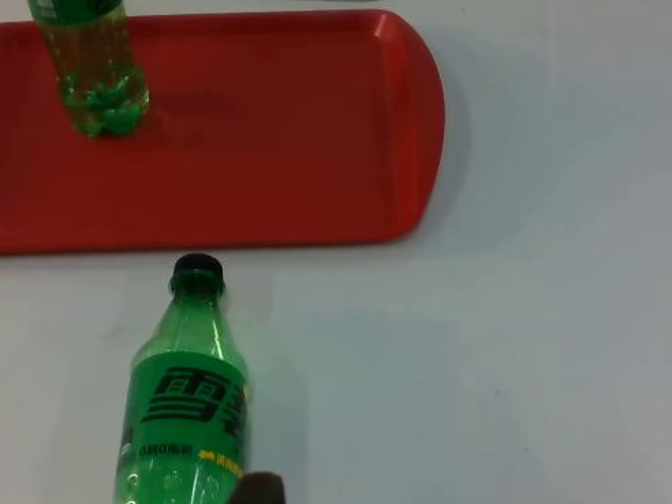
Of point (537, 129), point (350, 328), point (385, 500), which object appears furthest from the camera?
point (537, 129)

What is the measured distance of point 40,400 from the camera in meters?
0.461

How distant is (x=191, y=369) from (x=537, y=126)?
337 mm

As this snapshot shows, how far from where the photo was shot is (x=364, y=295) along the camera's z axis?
1.660ft

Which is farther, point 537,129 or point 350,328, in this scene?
point 537,129

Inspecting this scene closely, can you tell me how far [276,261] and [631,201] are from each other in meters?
0.236

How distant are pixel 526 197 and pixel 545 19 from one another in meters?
0.219

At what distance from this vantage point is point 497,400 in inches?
17.72

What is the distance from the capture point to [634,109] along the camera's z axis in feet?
2.043

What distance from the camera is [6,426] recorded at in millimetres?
449

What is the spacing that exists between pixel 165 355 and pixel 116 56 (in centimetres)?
26.3

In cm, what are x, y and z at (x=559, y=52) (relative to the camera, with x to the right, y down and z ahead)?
(17.6, -15.7, 67.7)

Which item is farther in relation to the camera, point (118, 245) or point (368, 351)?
point (118, 245)

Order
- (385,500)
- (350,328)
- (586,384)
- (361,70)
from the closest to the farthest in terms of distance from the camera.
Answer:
(385,500), (586,384), (350,328), (361,70)

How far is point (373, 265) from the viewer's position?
52.4 cm

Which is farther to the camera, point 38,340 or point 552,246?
point 552,246

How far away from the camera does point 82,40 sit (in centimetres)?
55.6

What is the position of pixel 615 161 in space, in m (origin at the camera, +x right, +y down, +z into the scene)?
(0.192, -0.061, 0.584)

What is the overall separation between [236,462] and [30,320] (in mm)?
187

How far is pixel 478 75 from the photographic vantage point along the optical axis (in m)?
0.660

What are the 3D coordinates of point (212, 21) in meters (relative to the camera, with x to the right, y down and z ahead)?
(-0.103, -0.192, 0.708)

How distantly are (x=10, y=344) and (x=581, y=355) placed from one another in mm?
331

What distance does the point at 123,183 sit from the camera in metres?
0.580
